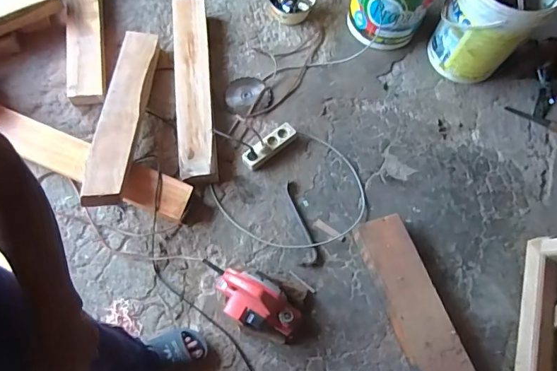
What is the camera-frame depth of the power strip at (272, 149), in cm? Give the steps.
Edges: (244, 164), (292, 126)
Real size across the view ≈ 20.8 cm
Apparent size = √((292 - 244)² + (164 - 126)²) = 61 px
Focal length ≈ 420 px
Depth = focal length · real size / apparent size = 420 · 20.8 / 61 = 143.2 cm
